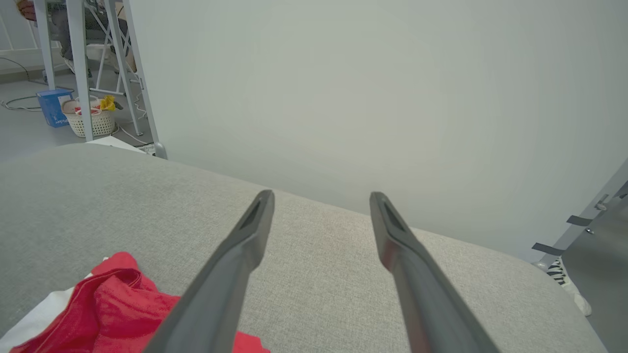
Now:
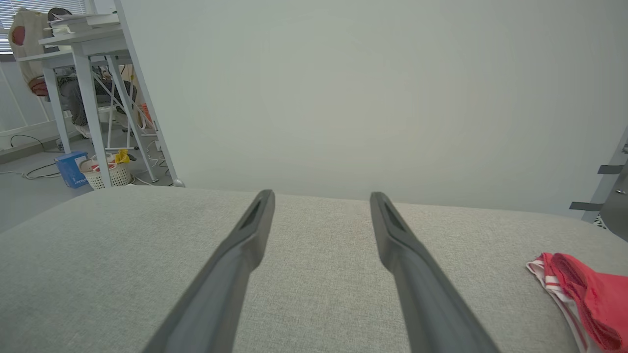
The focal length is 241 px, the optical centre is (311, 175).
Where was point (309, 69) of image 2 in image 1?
[308, 59]
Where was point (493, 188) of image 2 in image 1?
[465, 214]
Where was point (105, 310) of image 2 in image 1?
[51, 288]
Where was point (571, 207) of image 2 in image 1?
[534, 247]
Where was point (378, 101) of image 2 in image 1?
[371, 108]
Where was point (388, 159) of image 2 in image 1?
[370, 167]
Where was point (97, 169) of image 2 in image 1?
[79, 113]
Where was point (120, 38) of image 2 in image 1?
out of view
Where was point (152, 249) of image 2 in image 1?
[109, 228]
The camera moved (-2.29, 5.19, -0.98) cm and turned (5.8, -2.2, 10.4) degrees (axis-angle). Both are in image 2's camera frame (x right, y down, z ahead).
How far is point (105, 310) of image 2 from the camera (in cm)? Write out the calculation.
Match in image 1: (51, 288)
Lens distortion: too large to triangulate
Estimated depth ≈ 25.6 cm
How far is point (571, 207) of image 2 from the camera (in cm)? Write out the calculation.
Match in image 1: (534, 247)
Lens distortion: too large to triangulate
Estimated depth ≈ 52.2 cm
